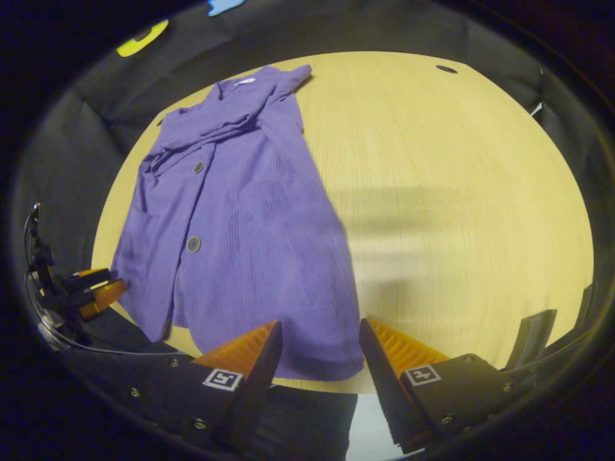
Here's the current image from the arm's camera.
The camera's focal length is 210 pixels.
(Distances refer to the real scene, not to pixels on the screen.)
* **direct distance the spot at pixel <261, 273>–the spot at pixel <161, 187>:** 27 cm
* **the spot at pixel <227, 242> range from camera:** 20 cm
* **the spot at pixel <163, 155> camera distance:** 31 cm
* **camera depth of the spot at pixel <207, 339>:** 18 cm
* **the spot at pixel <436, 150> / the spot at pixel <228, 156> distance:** 27 cm
